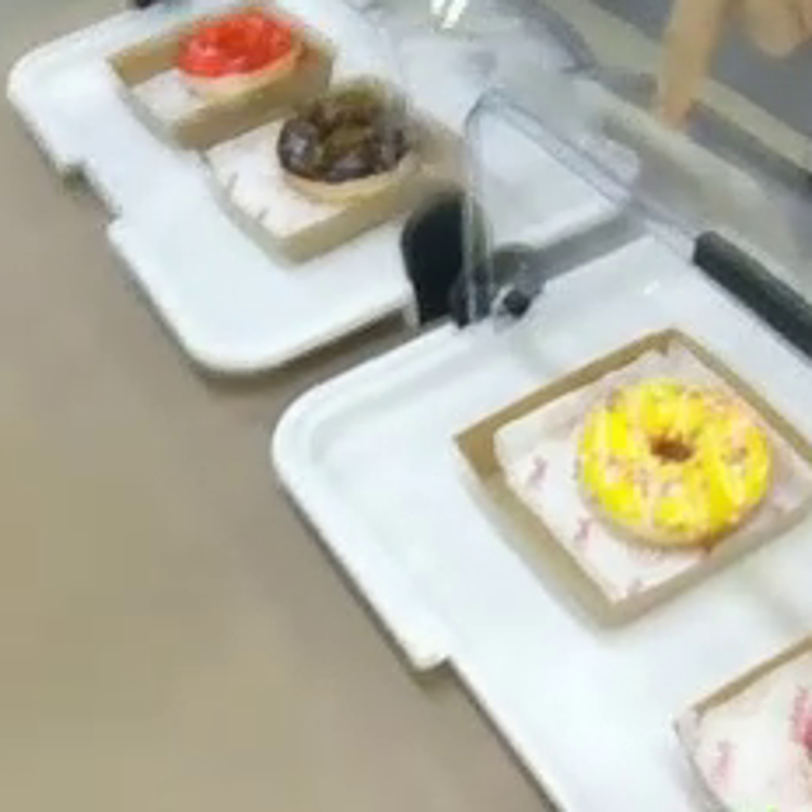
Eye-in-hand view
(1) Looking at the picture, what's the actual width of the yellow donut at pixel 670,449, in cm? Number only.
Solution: 9.2
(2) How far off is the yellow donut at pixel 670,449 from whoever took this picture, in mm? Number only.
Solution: 600
